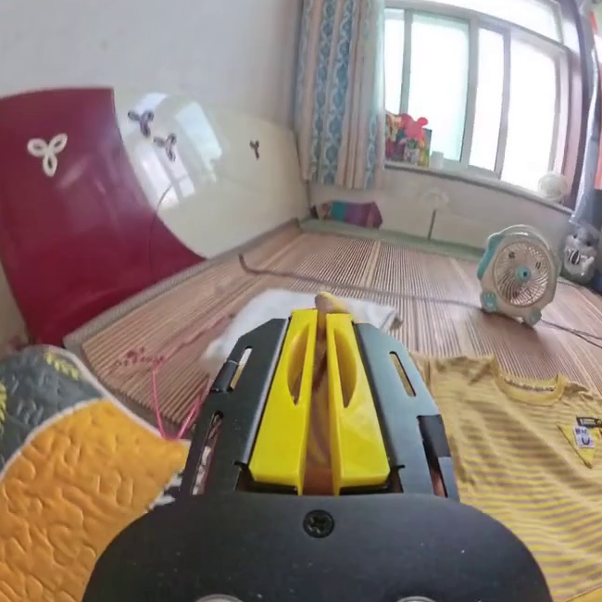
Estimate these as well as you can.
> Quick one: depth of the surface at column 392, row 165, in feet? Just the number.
6
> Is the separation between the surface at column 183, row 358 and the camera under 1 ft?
no
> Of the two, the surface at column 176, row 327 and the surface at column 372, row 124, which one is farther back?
surface at column 372, row 124
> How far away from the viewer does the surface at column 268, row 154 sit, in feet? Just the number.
5
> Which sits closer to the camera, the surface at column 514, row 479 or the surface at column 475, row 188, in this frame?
surface at column 514, row 479
